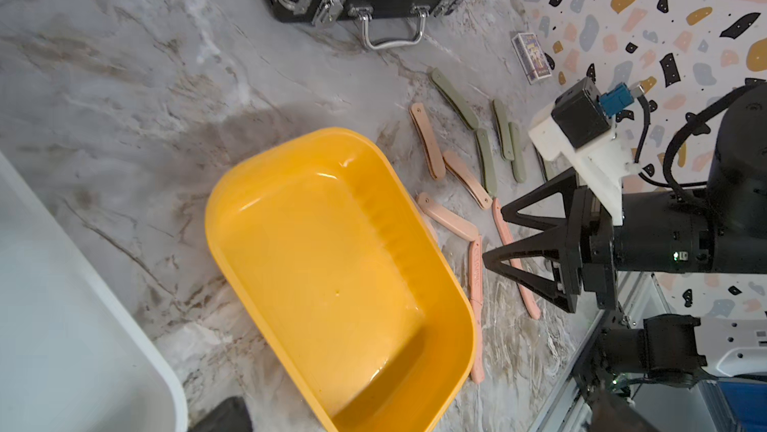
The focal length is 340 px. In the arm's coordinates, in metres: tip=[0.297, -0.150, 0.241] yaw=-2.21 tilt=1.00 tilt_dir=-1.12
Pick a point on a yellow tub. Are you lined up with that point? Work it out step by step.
Yellow tub: pixel (328, 255)
Spot straight below the gripper: (246, 378)
Offset right in the picture ≈ 0.053 m
Offset up in the picture ≈ 0.098 m
Picture right, in the arm's axes = (cos(yaw), sin(yaw)) = (cos(-2.21), sin(-2.21)) = (-0.597, -0.803)
Picture up, in the arm's axes = (-sin(yaw), cos(yaw)) = (0.803, -0.597)
Move = offset right × picture right + offset up × picture up = 0.053 × (-0.597, -0.803) + 0.098 × (0.803, -0.597) = (0.047, -0.101) m
New position = tip + move = (0.297, -0.150) + (0.047, -0.101) = (0.344, -0.251) m
Distance to move = √(0.047² + (-0.101)²) = 0.111 m
Lined up (within 0.02 m)? 0.111 ≥ 0.02, so no
